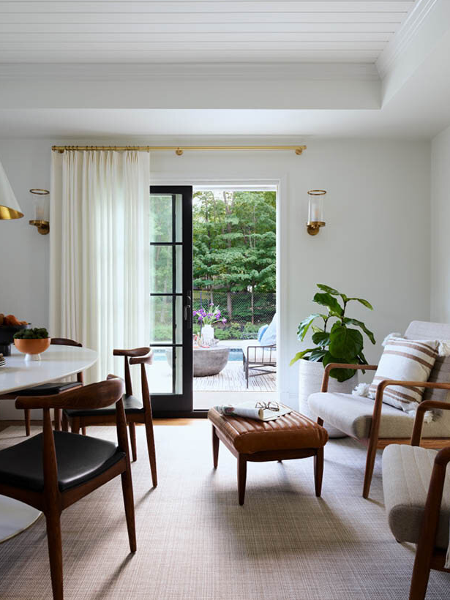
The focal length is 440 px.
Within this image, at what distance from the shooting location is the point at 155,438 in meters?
3.38

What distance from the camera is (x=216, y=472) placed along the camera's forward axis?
274 centimetres

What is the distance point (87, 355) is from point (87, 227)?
1.70 m

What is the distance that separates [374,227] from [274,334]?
236cm

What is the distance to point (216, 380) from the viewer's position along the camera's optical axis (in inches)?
237

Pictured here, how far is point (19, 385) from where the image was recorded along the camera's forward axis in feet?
5.44

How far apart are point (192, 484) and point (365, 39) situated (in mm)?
2949

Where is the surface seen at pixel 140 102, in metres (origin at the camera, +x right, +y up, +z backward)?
(-0.61, 1.44, -3.19)

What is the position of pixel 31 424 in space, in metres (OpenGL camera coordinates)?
(-1.63, -1.05, -3.76)

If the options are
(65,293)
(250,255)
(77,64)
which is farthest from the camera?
(250,255)

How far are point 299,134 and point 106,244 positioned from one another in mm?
1908

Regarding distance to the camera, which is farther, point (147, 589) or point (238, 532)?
point (238, 532)

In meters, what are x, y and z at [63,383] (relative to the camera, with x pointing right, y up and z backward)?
(-1.08, -0.56, -2.98)

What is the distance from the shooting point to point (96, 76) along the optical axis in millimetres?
3182

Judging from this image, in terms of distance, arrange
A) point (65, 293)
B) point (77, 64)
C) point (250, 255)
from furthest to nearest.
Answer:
point (250, 255) > point (65, 293) > point (77, 64)

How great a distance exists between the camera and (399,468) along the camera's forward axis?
5.37 ft

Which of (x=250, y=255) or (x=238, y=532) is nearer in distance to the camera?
(x=238, y=532)

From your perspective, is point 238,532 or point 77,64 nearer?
point 238,532

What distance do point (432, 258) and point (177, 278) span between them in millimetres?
2254

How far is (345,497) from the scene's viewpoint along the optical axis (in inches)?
94.5

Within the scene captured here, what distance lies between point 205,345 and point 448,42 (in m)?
4.78

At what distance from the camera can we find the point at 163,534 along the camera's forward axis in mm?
2049

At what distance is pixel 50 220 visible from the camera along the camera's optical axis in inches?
148
